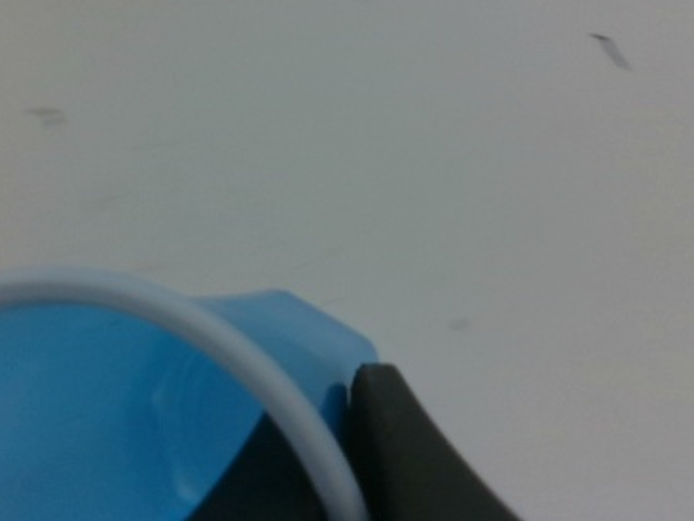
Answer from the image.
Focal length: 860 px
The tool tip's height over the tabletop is 21.0 cm.
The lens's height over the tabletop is 33.2 cm.
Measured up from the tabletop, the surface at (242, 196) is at 0.0 cm.
